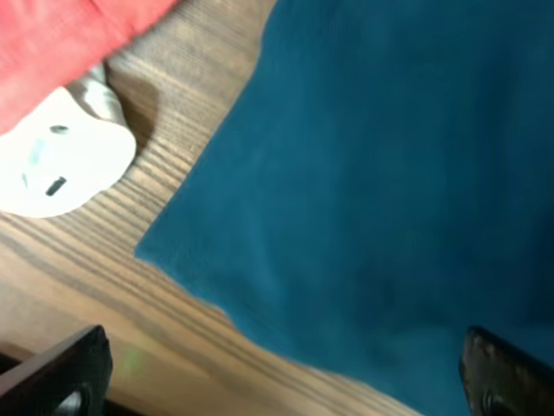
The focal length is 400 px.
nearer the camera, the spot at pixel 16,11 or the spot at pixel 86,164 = The spot at pixel 16,11.
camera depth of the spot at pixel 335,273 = 19.7 centimeters.
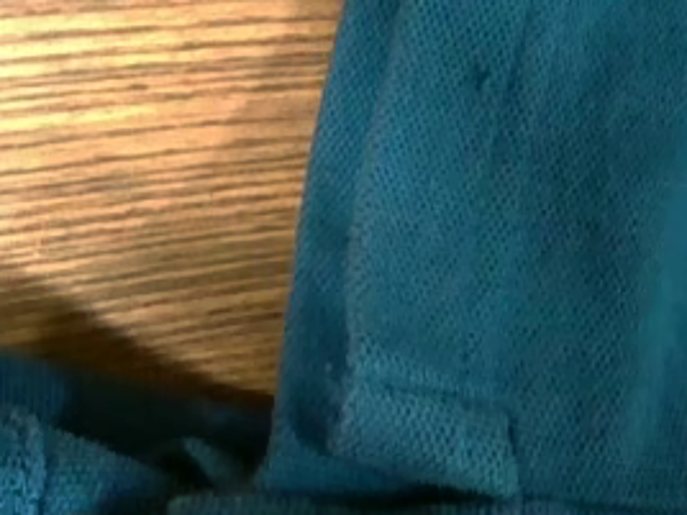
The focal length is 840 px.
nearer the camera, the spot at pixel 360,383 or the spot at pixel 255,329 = The spot at pixel 360,383.
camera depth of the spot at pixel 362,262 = 10.5 centimeters.
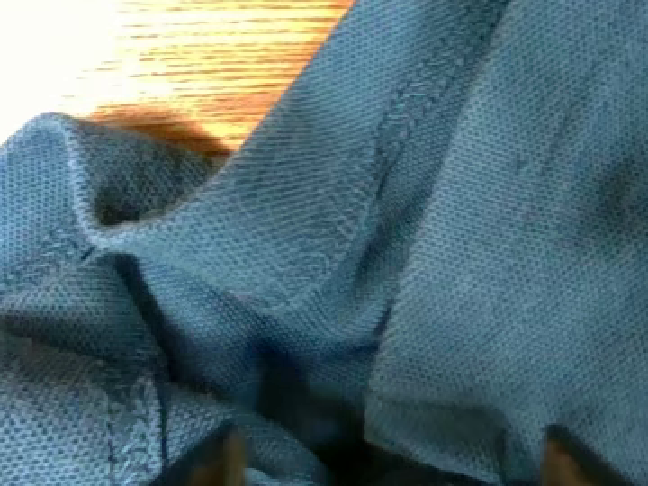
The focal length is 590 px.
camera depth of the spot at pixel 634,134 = 9.5 centimeters.
